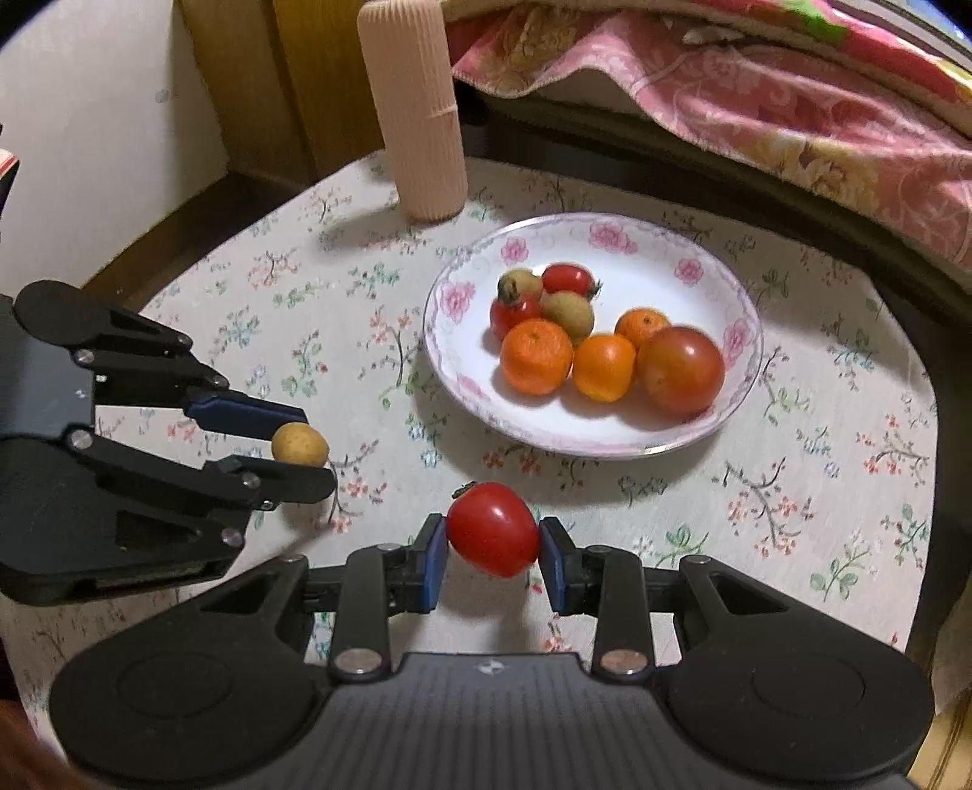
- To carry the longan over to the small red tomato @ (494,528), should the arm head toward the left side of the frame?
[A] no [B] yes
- A
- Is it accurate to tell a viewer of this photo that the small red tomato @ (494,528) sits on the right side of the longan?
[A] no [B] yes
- B
